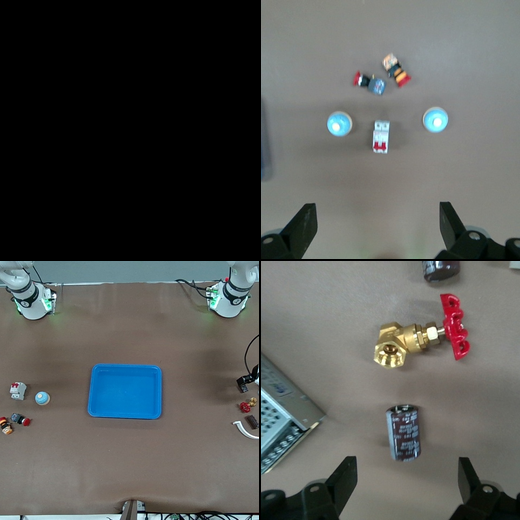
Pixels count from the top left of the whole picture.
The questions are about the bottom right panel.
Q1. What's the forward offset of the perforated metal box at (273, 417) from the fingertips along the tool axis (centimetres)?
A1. 1.6

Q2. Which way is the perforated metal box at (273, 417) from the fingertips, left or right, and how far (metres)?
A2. 0.115 to the left

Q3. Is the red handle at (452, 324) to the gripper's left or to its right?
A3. right

